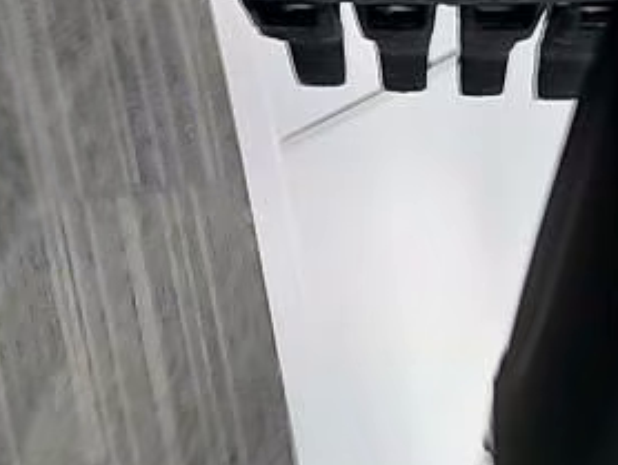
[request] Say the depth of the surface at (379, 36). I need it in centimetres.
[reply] 13.0
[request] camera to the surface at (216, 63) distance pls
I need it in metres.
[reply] 0.616
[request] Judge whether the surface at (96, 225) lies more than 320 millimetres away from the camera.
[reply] yep
